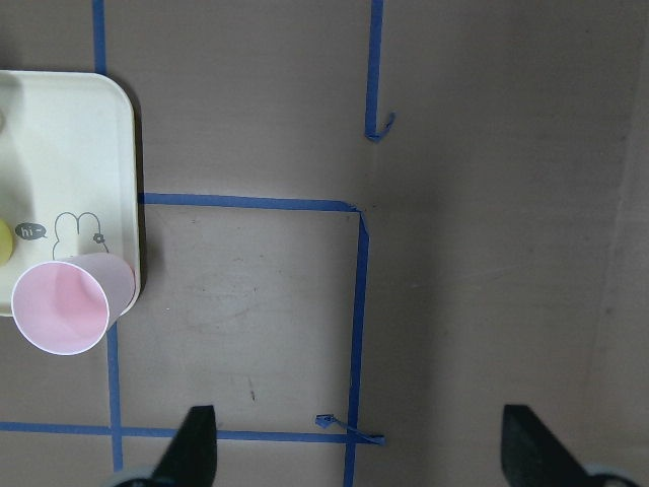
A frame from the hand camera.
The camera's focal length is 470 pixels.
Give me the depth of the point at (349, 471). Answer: The depth is 49.1 centimeters.
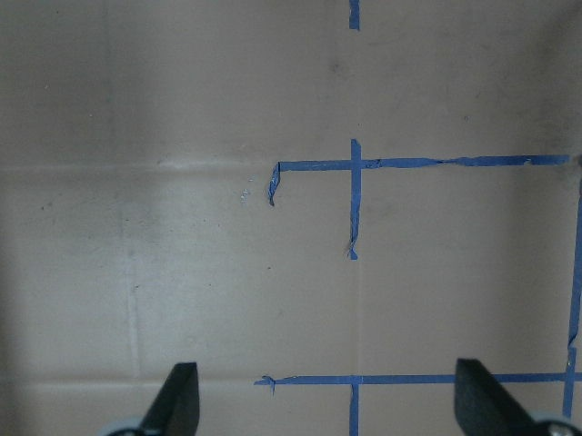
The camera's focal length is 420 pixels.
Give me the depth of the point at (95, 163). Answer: The depth is 45.0 centimeters.
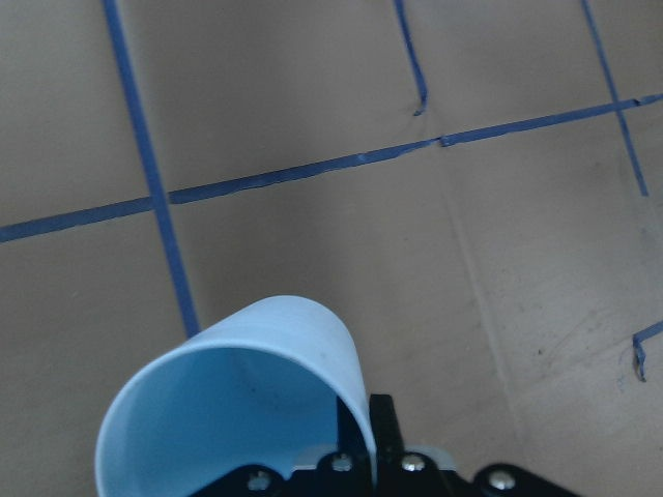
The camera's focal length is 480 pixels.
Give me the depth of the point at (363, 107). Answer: The depth is 41.9 centimeters.
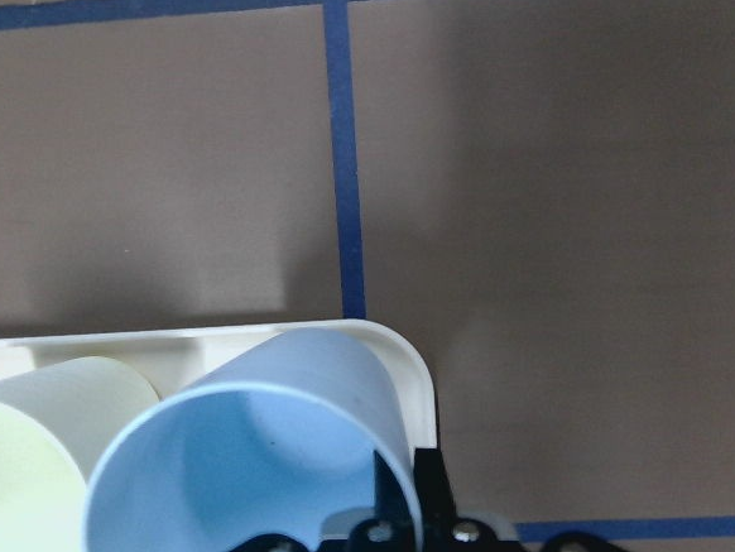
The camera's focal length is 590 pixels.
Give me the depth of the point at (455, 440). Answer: The depth is 26.2 centimeters.
